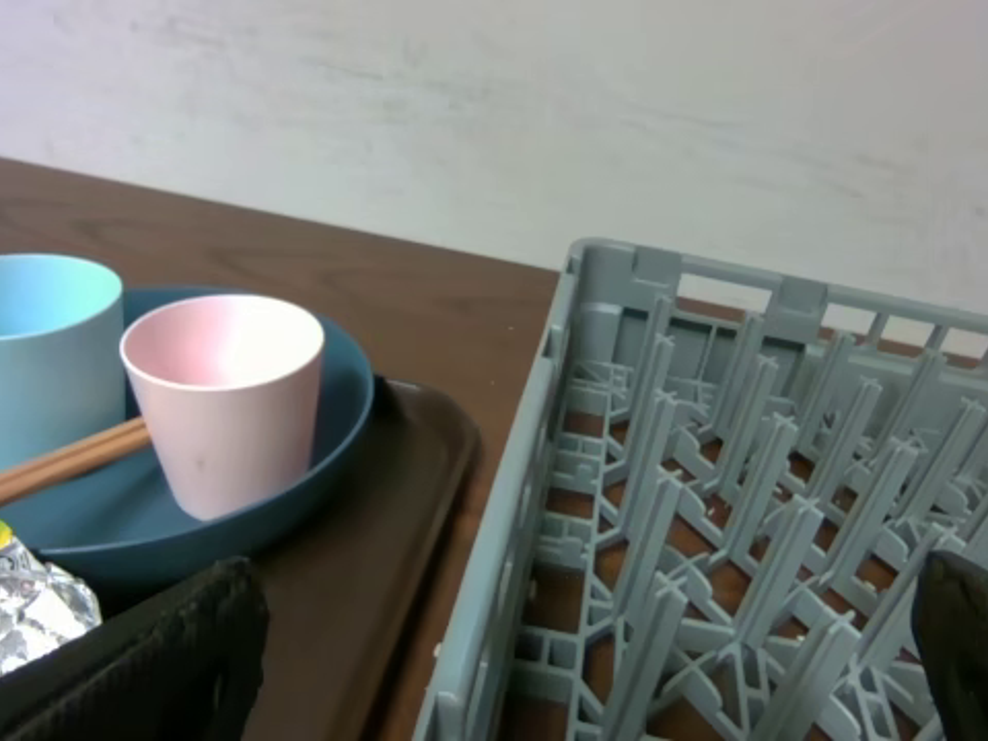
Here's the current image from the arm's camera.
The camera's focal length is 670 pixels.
Query: Is the tool tip left of the dark-blue plate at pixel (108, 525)? (yes/no)
Result: no
Query: Give me the fingertip distance to the pink cup at pixel (221, 350).
Result: Around 26.6 centimetres, I'd say.
Query: How far in front of the tool tip does the light-blue cup at pixel (25, 381) sit along the gripper's axis, ignoring sideways offset?
Result: Around 15.8 centimetres to go.
Query: Which side would I find the light-blue cup at pixel (25, 381) on relative to my fingers, left or right?
Result: Left, that's it.
Query: Along the gripper's pointing direction, would the dark-blue plate lie beyond a 8 centimetres advance? (yes/no)
Result: yes
